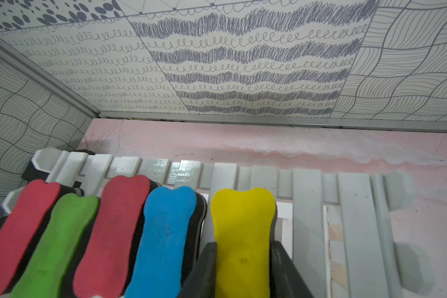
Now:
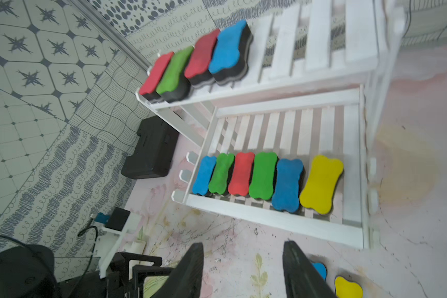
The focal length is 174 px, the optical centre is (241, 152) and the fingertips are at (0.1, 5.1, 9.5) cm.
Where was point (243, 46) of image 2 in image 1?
[192, 248]
